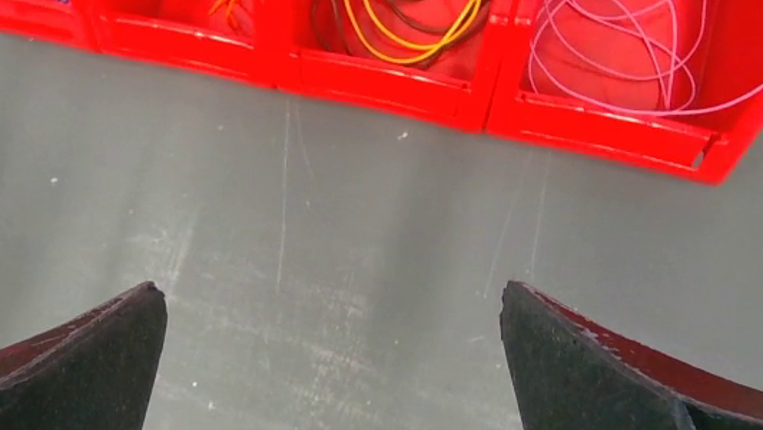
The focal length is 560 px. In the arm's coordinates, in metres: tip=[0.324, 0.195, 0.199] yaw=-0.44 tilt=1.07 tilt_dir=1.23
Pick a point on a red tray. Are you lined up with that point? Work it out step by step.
Red tray: pixel (755, 27)
Where the gripper would land if it went straight down: (395, 310)
Error right in the image ≈ 0.177 m
Error up in the image ≈ 0.129 m
Image right, in the arm's axes = (cos(yaw), sin(yaw)) = (cos(-0.44), sin(-0.44)) = (0.905, -0.426)
Image up, in the arm's axes = (-sin(yaw), cos(yaw)) = (0.426, 0.905)
Move = error right × image right + error up × image up = 0.177 × (0.905, -0.426) + 0.129 × (0.426, 0.905) = (0.215, 0.041) m
New position = tip + move = (0.324, 0.195) + (0.215, 0.041) = (0.539, 0.236) m
Distance to move = √(0.215² + 0.041²) = 0.219 m
Lined up (within 0.02 m)? 0.219 ≥ 0.02, so no
